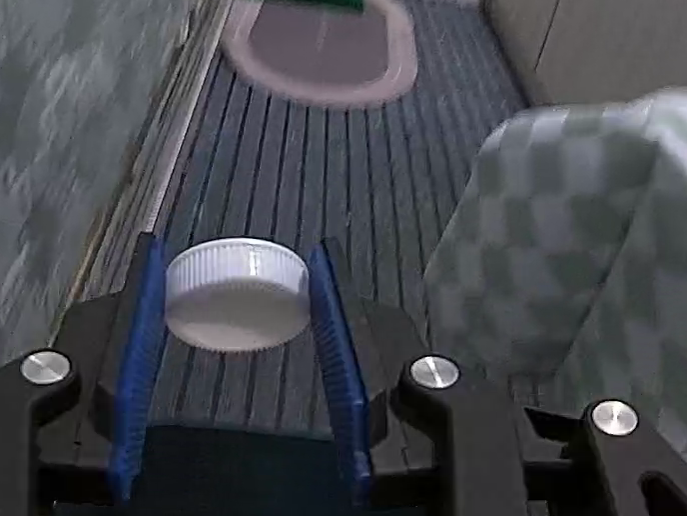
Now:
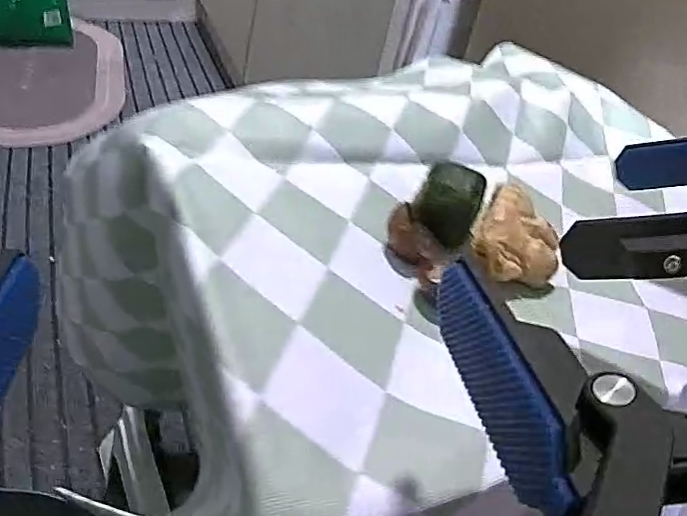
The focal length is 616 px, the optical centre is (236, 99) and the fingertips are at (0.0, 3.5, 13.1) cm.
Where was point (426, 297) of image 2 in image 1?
out of view
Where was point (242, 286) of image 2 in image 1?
out of view
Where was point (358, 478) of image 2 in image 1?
out of view
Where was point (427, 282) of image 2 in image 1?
out of view
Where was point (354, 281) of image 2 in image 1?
out of view
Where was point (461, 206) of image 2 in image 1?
out of view
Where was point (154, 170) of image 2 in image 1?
[670, 160]
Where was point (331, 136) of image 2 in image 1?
out of view
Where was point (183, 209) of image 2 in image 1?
out of view
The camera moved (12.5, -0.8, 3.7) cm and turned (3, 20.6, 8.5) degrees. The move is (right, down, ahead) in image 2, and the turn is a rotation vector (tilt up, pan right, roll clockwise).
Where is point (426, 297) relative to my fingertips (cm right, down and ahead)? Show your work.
Match in image 1: out of view, so can't triangulate
Depth ≈ 18.3 cm
Right of the camera ≈ 6.1 cm
Down from the camera ≈ 6.3 cm
From the fingertips = (right, down, depth) − fingertips = (6.1, 6.3, 18.3) − (0.0, 3.5, 13.1) = (6.1, 2.8, 5.2) cm
Between the fingers? no
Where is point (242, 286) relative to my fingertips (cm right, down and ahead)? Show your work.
Match in image 1: out of view, so can't triangulate
Depth ≈ 16.7 cm
Right of the camera = (x − centre x) × depth ÷ focal length = (242 − 236) × 16.7 ÷ 616 = 0.2 cm
Down from the camera = (y − centre y) × depth ÷ focal length = (286 − 99) × 16.7 ÷ 616 = 5.1 cm
From the fingertips = (right, down, depth) − fingertips = (0.2, 5.1, 16.7) − (0.0, 3.5, 13.1) = (0.2, 1.6, 3.6) cm
Between the fingers? no
